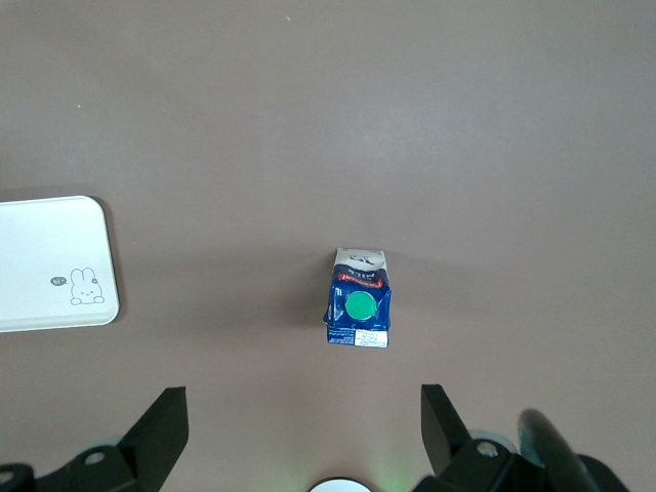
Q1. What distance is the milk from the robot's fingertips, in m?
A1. 0.290

